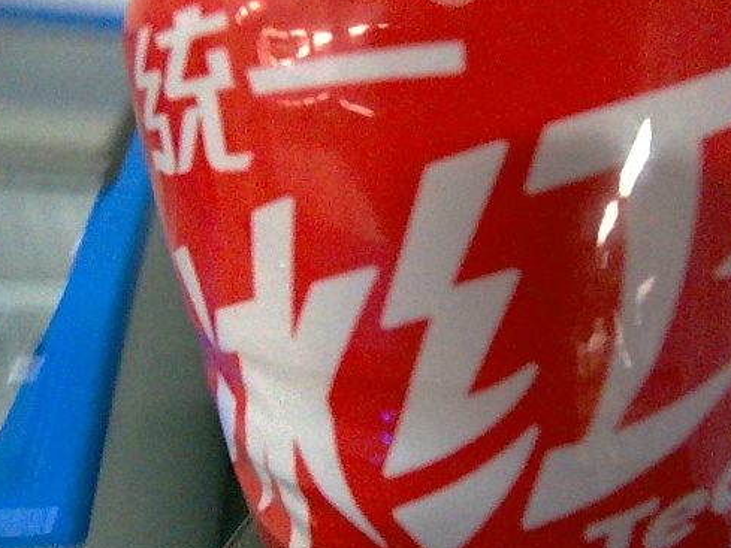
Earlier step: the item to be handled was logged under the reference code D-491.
1. distance camera the drink near (x=500, y=281)
5.4 cm
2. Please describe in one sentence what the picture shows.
The picture shows a close-up of a glossy red drink package with large white Chinese characters, with a blurred blue-edged structure on the left.
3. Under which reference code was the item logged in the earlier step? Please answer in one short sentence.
The item was logged under the reference code D-491.
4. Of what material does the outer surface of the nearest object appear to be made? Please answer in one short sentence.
The outer surface appears to be made of plastic.
5. camera distance: the spot at (x=594, y=480) less than the spot at (x=56, y=515)? Write 1 for yes and 0 for no.
1
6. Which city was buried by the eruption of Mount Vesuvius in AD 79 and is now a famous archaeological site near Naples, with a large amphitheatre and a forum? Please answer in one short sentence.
The city was Pompeii.
7. how far away is the spot at (x=648, y=248) from the camera in this shot
5.4 cm
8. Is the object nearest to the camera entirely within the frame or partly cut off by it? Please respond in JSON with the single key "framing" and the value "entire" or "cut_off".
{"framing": "cut_off"}
